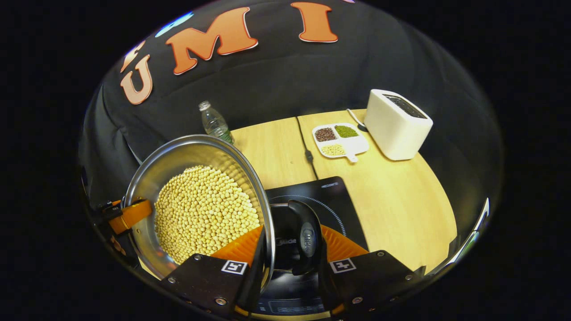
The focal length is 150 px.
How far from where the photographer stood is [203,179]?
184 mm

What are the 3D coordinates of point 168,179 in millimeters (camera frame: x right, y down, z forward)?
(-201, 30, 182)

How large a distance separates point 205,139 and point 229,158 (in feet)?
0.156

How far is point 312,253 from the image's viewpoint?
8.8 centimetres

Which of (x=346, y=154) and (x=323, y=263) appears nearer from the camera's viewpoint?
(x=323, y=263)

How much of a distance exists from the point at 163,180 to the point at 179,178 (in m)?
0.038

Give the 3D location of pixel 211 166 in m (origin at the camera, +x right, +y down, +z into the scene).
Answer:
(-0.111, 0.005, 0.192)

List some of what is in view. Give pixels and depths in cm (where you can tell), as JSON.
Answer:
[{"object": "white toaster", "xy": [397, 129]}, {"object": "black induction cooktop", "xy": [332, 196]}, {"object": "pot", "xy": [178, 156], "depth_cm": 17.1}, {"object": "black cable", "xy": [308, 154]}]

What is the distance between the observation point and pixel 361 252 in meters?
0.070

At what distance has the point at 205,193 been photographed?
17.5 centimetres

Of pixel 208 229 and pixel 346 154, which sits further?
pixel 346 154

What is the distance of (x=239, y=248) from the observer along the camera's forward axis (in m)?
0.085

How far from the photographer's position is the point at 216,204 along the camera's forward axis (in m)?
0.168

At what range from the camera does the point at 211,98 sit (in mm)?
450

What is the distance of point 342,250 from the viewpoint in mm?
77

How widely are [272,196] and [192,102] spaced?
1.660 feet

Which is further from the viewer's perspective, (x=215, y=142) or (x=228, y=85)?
(x=228, y=85)

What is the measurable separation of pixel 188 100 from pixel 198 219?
0.515 m
